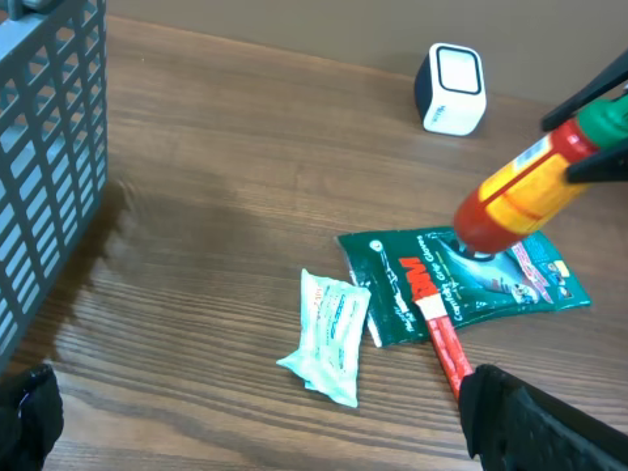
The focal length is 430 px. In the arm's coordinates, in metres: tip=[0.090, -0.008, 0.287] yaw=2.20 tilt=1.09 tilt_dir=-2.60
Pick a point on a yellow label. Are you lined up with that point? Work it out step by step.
Yellow label: pixel (540, 194)
Going straight down, the gripper lands: below the image
Offset right in the image ≈ 0.231 m
Offset up in the image ≈ 0.190 m
Image right, in the arm's axes = (cos(yaw), sin(yaw)) = (cos(2.20), sin(2.20)) = (-0.589, 0.808)
Image up, in the arm's axes = (-sin(yaw), cos(yaw)) = (-0.808, -0.589)
Move = offset right * image right + offset up * image up = 0.231 * (-0.589, 0.808) + 0.190 * (-0.808, -0.589) = (-0.290, 0.075) m
New position = tip + move = (0.090, -0.008) + (-0.290, 0.075) = (-0.200, 0.067) m
Distance to move = sqrt((-0.290)^2 + 0.075^2) = 0.300 m
Lined up (within 0.02 m)? 0.300 >= 0.02, so no
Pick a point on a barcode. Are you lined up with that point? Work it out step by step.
Barcode: pixel (537, 151)
Going straight down, the gripper lands: below the image
Offset right in the image ≈ 0.224 m
Offset up in the image ≈ 0.216 m
Image right, in the arm's axes = (cos(yaw), sin(yaw)) = (cos(2.20), sin(2.20)) = (-0.589, 0.808)
Image up, in the arm's axes = (-sin(yaw), cos(yaw)) = (-0.808, -0.589)
Move = offset right * image right + offset up * image up = 0.224 * (-0.589, 0.808) + 0.216 * (-0.808, -0.589) = (-0.306, 0.054) m
New position = tip + move = (0.090, -0.008) + (-0.306, 0.054) = (-0.216, 0.046) m
Distance to move = sqrt((-0.306)^2 + 0.054^2) = 0.311 m
Lined up (within 0.02 m)? 0.311 >= 0.02, so no
